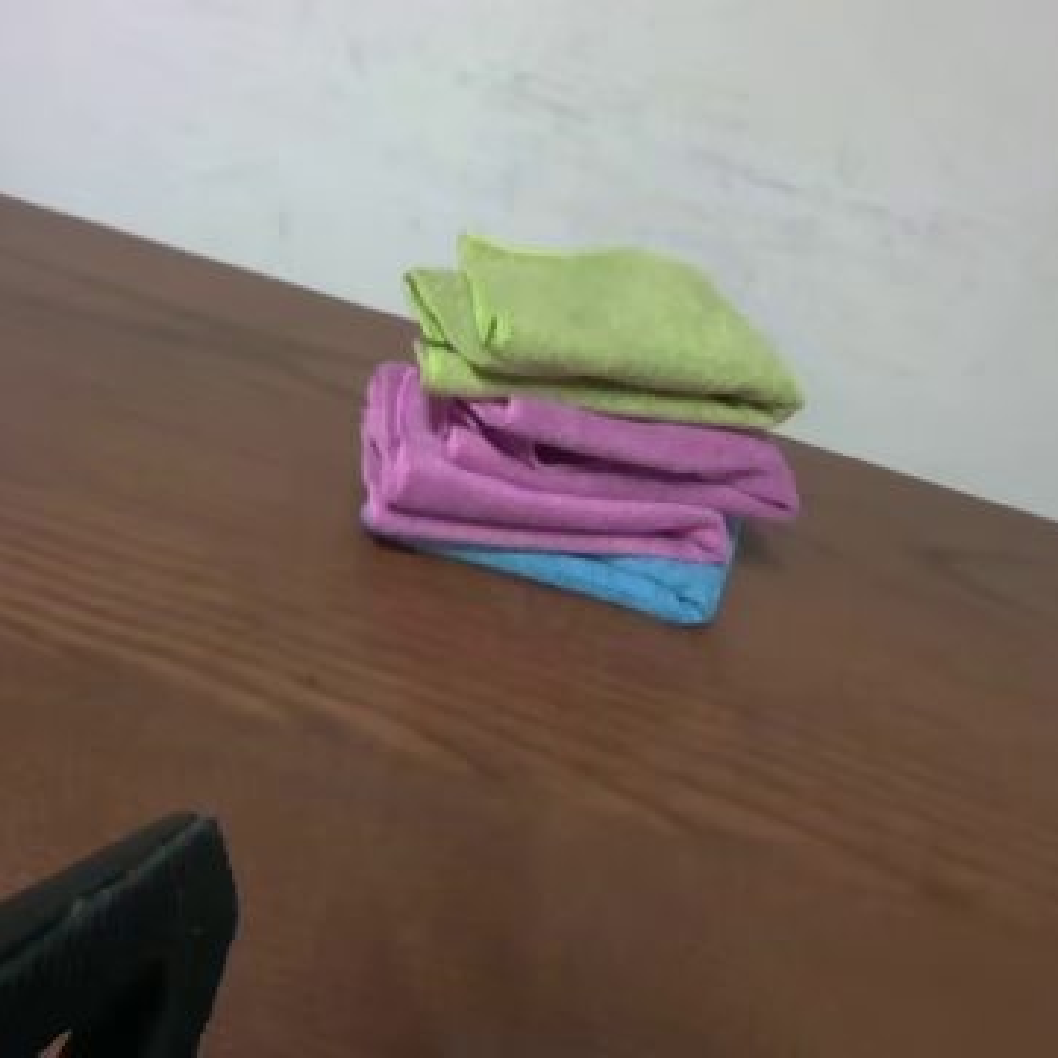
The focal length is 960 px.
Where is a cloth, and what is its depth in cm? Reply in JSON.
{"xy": [606, 333], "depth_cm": 38.6}
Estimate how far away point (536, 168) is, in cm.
58.5
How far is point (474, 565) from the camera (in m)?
0.406
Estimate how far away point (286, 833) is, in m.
0.272
